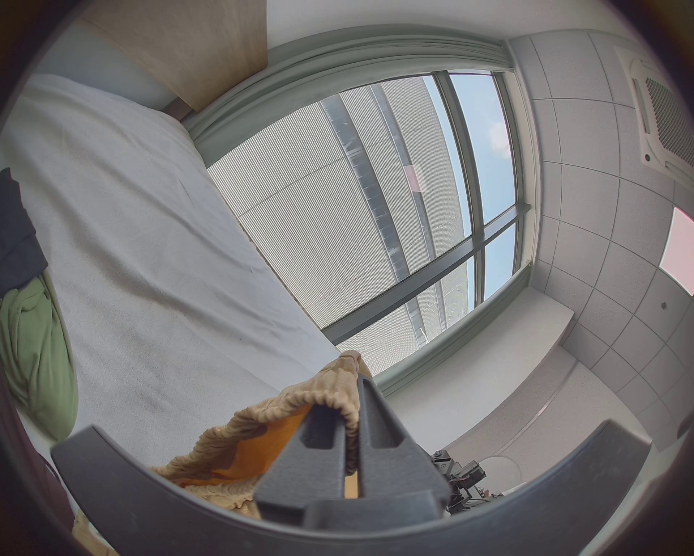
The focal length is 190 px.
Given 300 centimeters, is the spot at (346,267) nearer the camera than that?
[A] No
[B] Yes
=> B
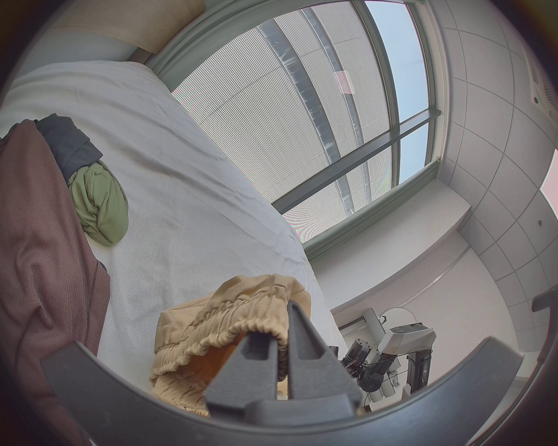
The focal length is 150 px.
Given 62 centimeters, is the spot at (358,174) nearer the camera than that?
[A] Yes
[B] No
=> B
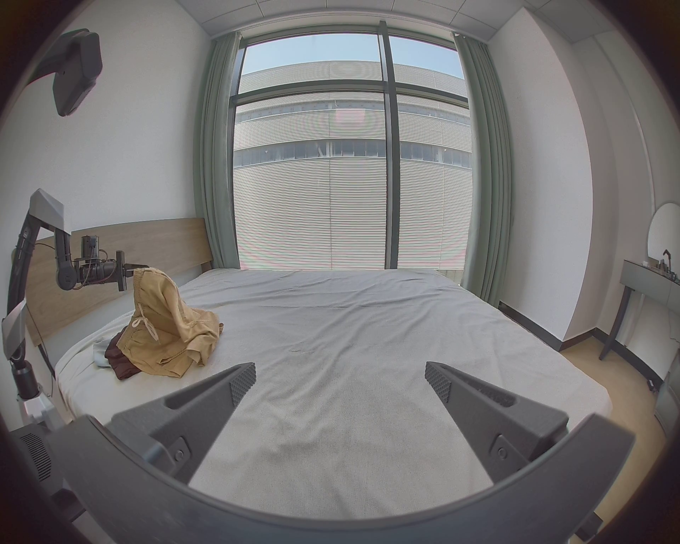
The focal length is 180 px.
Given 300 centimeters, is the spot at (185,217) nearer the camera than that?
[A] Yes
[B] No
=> A
